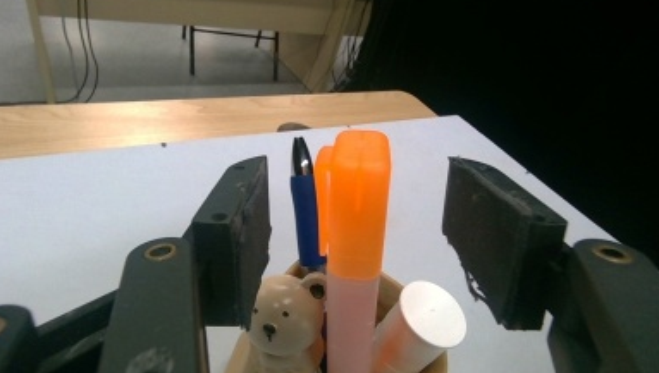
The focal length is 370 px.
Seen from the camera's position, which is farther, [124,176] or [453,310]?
[124,176]

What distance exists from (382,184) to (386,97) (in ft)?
1.625

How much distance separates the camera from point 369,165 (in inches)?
3.61

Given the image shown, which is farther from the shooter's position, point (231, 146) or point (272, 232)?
point (231, 146)

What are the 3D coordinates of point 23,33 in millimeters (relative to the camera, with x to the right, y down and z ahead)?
(-1401, -701, 1647)

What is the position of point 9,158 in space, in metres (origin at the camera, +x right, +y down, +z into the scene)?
(-0.228, -0.020, 0.257)

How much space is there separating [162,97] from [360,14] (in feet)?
3.138

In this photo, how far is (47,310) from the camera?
19.2 cm

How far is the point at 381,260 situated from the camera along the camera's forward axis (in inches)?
4.14

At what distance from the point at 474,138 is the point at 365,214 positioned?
44.3 cm

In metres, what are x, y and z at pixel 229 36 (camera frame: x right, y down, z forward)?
(-0.614, -0.920, 2.259)

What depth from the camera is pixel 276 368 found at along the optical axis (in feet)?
0.427

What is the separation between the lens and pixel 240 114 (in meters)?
0.420

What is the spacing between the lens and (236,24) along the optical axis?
4.947 feet

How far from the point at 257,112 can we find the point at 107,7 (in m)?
1.172

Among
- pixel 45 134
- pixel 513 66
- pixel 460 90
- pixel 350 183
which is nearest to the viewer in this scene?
pixel 350 183

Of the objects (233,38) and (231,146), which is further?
(233,38)

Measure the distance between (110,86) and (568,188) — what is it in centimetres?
169.2

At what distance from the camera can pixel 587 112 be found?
3.094 feet

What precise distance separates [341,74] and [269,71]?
16.78 inches

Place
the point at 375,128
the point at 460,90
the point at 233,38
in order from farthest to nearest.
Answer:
the point at 233,38 > the point at 460,90 > the point at 375,128

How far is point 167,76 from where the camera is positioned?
1713 mm

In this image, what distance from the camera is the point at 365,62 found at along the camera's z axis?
4.980 ft
